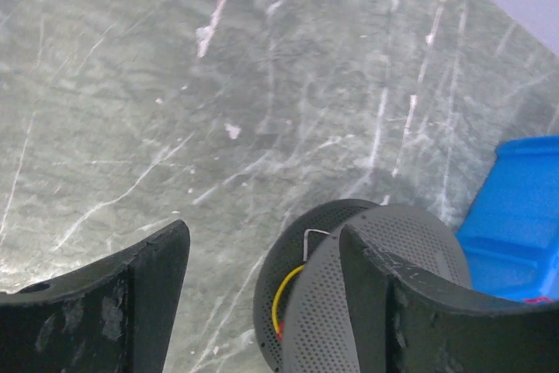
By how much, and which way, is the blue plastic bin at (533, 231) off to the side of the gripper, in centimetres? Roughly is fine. Right: 25 centimetres
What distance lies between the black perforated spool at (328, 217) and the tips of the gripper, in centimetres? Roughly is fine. 18 centimetres
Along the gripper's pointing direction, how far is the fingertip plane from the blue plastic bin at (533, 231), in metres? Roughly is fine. 0.09 metres
